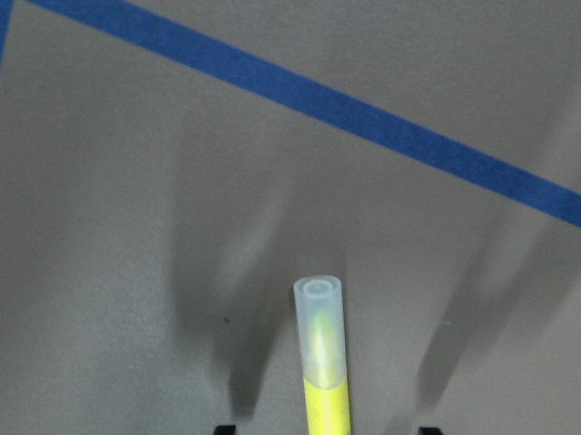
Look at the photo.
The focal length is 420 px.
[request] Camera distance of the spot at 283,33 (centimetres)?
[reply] 12.2 centimetres
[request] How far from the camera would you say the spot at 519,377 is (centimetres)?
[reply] 16.2 centimetres
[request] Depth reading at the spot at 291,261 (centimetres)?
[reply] 14.3 centimetres
